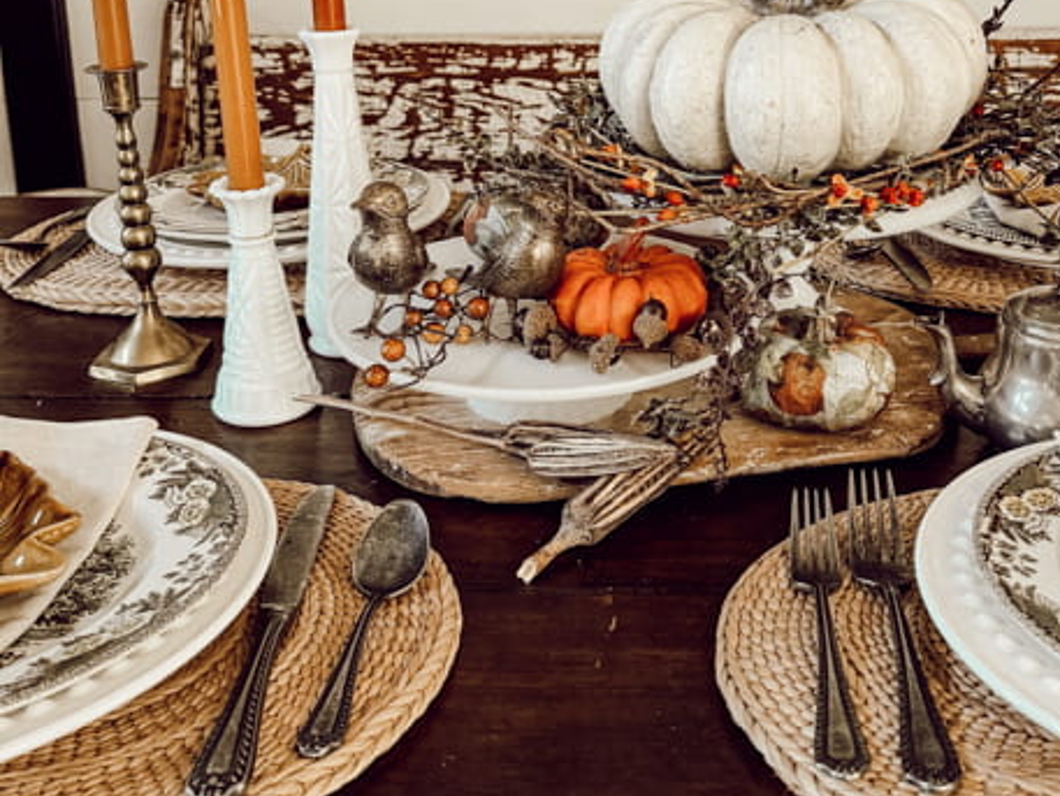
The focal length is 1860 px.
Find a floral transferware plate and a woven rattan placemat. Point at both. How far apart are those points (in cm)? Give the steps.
Floral transferware plate: pixel (207, 219), depth ≈ 144.3 cm
Woven rattan placemat: pixel (1012, 277), depth ≈ 138.0 cm
Gap in the image plane ≈ 61.5 cm
Depth gap = 144.3 − 138.0 = 6.3 cm
Straight-line distance = √(gap in the image plane² + depth gap²) = √(61.5² + 6.3²) = 61.8 cm
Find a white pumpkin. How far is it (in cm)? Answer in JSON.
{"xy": [789, 66], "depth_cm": 115.0}
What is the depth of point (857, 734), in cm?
85.0
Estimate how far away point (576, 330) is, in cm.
111.1
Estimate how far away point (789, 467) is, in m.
1.07
